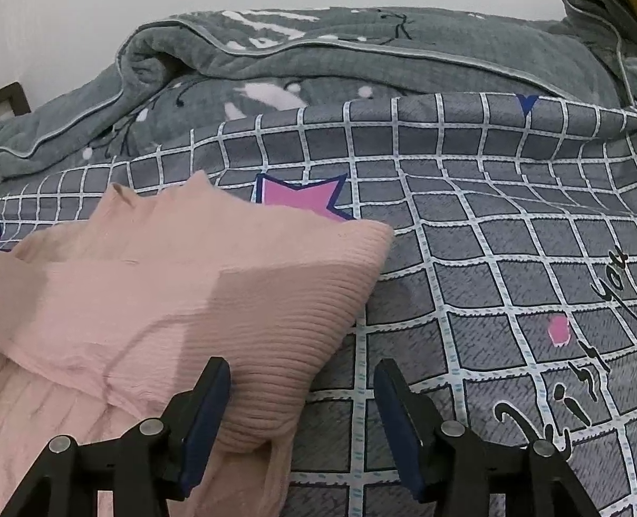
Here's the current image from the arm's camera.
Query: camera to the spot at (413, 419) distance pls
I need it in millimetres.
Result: approximately 76 mm
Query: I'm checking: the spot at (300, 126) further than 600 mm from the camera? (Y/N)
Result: N
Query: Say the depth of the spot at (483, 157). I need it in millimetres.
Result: approximately 281 mm
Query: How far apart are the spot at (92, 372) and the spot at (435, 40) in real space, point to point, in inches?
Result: approximately 16.7 in
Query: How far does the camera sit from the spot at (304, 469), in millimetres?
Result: approximately 107 mm
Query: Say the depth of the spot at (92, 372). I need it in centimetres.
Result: approximately 11.9 cm
